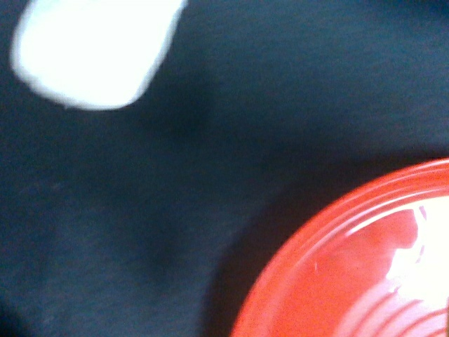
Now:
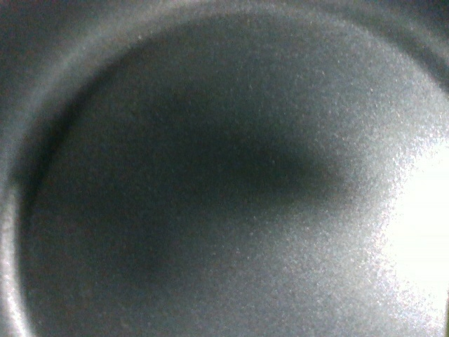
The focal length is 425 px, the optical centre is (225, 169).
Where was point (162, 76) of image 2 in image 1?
out of view
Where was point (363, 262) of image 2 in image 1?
out of view
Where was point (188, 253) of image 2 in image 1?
out of view
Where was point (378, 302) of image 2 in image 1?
out of view
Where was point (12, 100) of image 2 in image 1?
out of view
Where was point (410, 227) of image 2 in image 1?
out of view
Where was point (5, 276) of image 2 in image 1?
out of view
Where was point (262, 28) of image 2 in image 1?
out of view
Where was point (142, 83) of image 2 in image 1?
out of view
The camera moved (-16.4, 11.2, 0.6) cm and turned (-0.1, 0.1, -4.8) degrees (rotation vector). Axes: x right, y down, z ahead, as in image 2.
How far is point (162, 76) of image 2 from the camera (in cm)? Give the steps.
Same point in image 1: out of view, so can't triangulate
Estimated depth ~ 15.9 cm
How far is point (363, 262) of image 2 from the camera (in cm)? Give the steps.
Same point in image 1: out of view, so can't triangulate
Estimated depth ~ 15.7 cm
